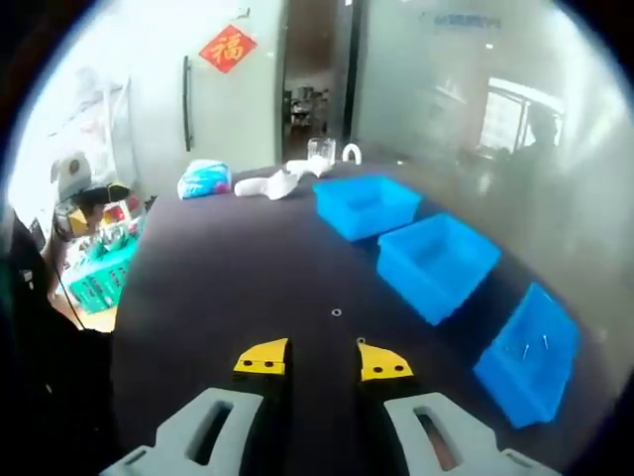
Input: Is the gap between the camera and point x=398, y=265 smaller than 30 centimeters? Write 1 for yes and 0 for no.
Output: 1
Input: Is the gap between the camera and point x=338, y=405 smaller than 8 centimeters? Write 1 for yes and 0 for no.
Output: 0
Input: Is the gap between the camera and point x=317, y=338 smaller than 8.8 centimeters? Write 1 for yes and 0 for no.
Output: 0
